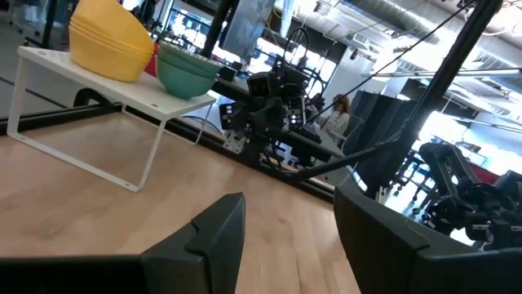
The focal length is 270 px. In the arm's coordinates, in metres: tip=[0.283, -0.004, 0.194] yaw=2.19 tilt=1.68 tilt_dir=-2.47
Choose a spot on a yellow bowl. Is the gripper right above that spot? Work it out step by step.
Yellow bowl: pixel (115, 64)
Where the gripper would land: below the image
Error right in the image ≈ -0.242 m
Error up in the image ≈ 0.304 m
Image right, in the arm's axes = (cos(yaw), sin(yaw)) = (cos(2.19), sin(2.19)) = (-0.580, 0.814)
Image up, in the arm's axes = (-sin(yaw), cos(yaw)) = (-0.814, -0.580)
Move = error right × image right + error up × image up = -0.242 × (-0.580, 0.814) + 0.304 × (-0.814, -0.580) = (-0.107, -0.373) m
Goal = tip + move = (0.283, -0.004) + (-0.107, -0.373) = (0.176, -0.377) m
Distance to move = √((-0.107)² + (-0.373)²) = 0.388 m
Lined up (within 0.02 m)? 0.388 ≥ 0.02, so no
